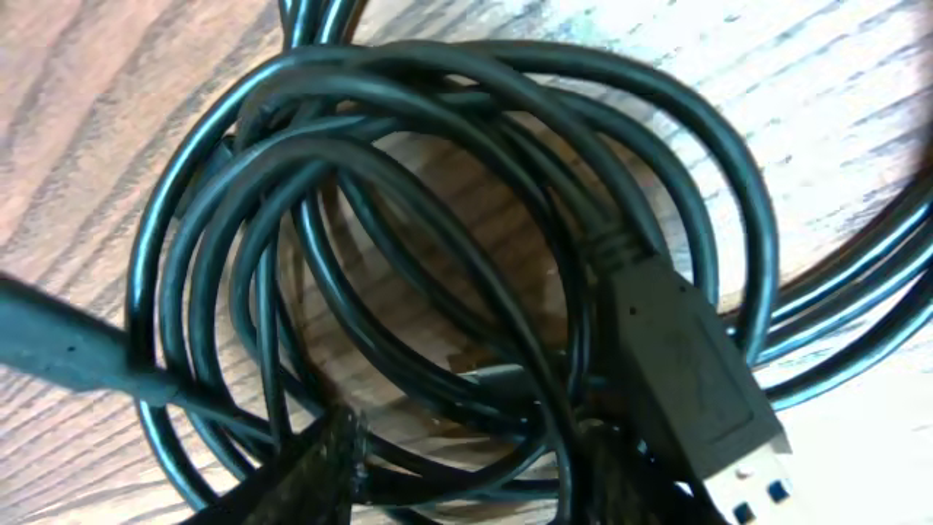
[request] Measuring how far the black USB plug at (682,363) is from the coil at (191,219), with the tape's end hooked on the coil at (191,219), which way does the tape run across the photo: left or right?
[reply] Right
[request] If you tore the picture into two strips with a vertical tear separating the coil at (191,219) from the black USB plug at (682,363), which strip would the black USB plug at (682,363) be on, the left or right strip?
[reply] Right
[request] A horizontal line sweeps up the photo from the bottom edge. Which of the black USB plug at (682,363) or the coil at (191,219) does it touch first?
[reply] The black USB plug
